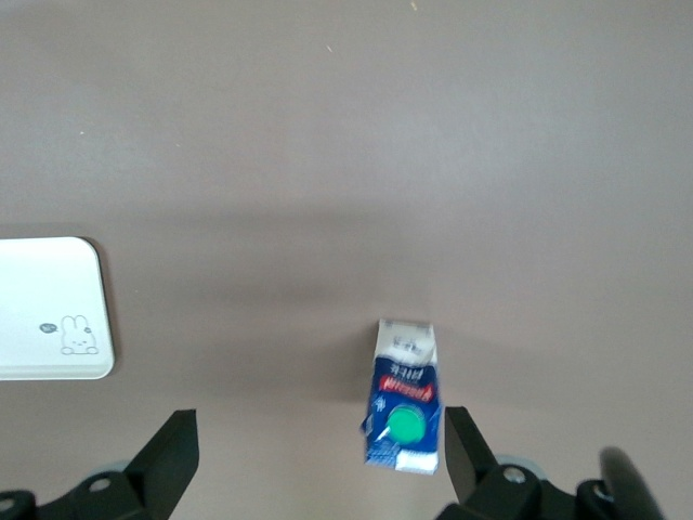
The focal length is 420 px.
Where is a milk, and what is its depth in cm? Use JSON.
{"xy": [407, 397], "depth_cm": 41.8}
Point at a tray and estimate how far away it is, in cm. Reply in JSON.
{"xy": [48, 308], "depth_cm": 62.3}
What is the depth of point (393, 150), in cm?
54.7
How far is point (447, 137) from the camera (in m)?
0.538
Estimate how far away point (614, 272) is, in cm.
55.5
